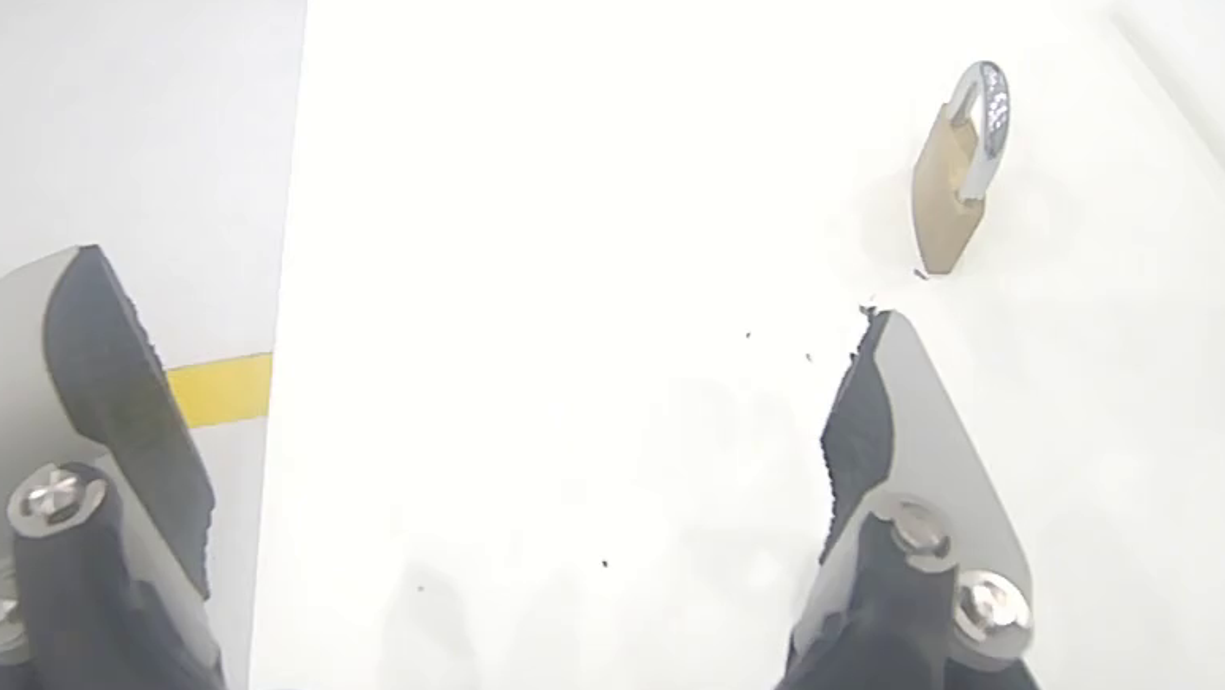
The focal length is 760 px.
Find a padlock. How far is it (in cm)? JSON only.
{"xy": [961, 181], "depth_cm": 22.6}
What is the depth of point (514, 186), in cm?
30.3
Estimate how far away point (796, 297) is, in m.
0.253
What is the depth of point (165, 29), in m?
1.611
